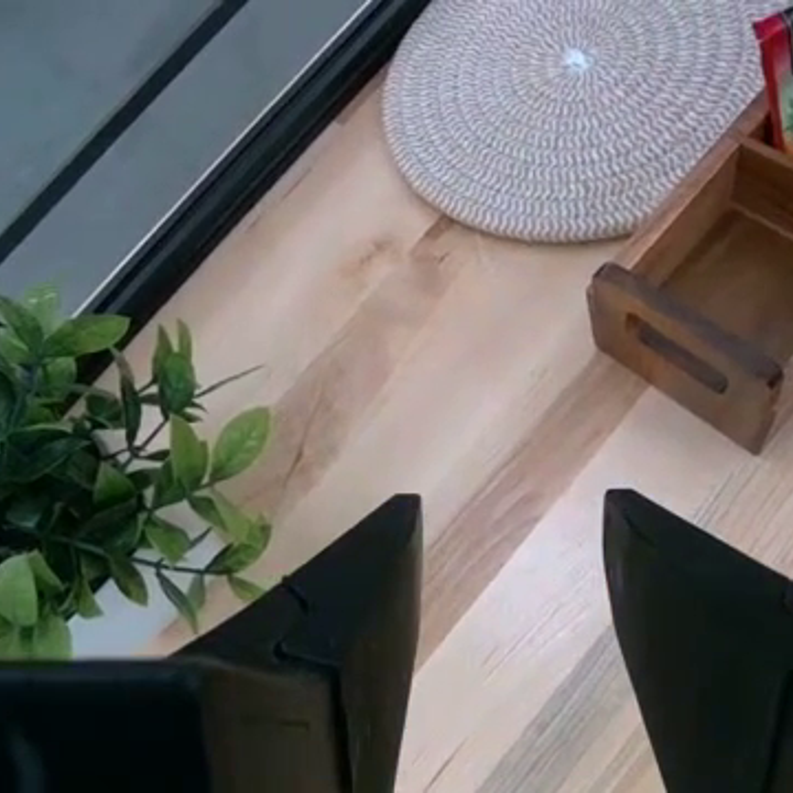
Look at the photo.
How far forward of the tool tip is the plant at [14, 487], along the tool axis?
~10.2 centimetres
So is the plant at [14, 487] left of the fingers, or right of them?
left
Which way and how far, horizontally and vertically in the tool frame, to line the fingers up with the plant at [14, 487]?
14.7 centimetres to the left / 4.5 centimetres down
